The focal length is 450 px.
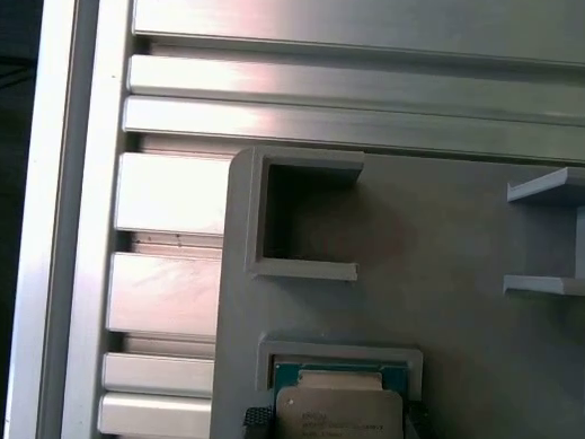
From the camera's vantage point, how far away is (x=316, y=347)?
157 mm

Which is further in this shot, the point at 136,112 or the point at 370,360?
the point at 136,112

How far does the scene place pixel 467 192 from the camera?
17.0 centimetres

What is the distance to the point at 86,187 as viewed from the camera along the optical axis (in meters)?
0.182

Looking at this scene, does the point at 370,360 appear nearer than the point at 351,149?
Yes

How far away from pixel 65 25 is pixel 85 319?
119mm

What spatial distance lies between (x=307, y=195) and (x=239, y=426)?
0.294 ft

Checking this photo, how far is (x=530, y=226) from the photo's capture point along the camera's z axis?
0.168 m

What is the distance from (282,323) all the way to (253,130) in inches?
3.03

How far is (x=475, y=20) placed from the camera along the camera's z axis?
0.598 ft

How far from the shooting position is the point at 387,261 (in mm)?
168

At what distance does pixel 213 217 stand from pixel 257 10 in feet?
0.282

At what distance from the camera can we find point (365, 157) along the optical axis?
17.3 cm

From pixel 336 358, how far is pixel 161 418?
0.075 m

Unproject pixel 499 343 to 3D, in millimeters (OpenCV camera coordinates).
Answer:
(79, 47, 164)

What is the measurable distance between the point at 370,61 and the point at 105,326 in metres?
0.151

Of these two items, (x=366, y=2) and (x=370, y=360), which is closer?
(x=370, y=360)

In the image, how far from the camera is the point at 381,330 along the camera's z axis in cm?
16.6

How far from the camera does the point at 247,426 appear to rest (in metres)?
0.136

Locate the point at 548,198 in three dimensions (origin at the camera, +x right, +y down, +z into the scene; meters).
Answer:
(0.090, -0.008, 0.154)

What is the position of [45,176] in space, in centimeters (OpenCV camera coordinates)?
(-9.8, -1.7, 18.2)
